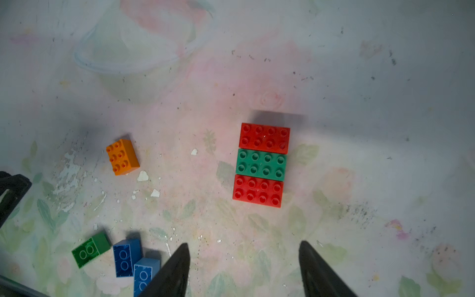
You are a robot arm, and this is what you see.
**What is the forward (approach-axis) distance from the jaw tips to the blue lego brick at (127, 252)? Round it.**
About 11 centimeters.

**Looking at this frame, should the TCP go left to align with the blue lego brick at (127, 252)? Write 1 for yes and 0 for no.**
1

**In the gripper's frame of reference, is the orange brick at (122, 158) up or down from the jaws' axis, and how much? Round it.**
4 centimeters down.

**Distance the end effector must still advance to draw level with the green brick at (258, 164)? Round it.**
About 13 centimeters.

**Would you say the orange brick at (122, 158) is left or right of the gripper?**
Left.

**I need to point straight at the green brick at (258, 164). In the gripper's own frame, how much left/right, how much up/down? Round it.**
2 centimeters right, 2 centimeters down.

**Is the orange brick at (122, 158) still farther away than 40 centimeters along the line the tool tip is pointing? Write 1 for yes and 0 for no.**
0

